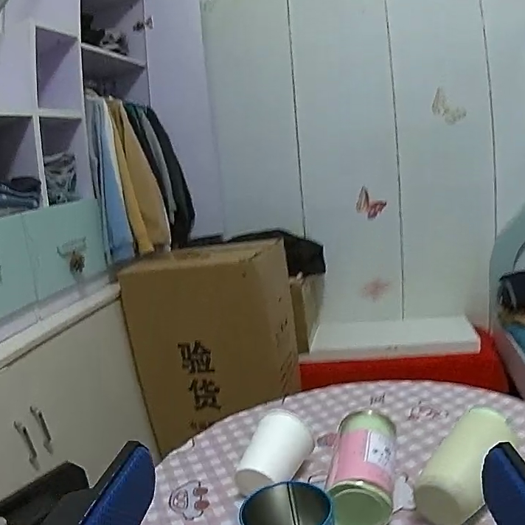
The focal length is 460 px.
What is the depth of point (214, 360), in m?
1.29
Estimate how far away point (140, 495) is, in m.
0.10
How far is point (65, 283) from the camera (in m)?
1.17
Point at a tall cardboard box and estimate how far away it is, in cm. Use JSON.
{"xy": [217, 340], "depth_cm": 126.8}
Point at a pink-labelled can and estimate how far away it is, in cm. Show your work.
Pixel: (362, 470)
Edge pixels: (329, 471), (394, 473)
Span in pixels = sqrt((394 - 329)^2 + (473 - 471)^2) = 65 px
True span: about 6.2 cm
Distance = focal length * true span / span in pixels = 460 * 6.2 / 65 = 43.9 cm
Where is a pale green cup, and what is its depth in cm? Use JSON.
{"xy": [458, 474], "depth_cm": 38.2}
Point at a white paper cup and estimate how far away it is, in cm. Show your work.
Pixel: (273, 450)
Edge pixels: (248, 443), (298, 470)
Span in pixels = sqrt((298 - 248)^2 + (470 - 443)^2) = 57 px
True span: about 6.1 cm
Distance = focal length * true span / span in pixels = 460 * 6.1 / 57 = 49.2 cm
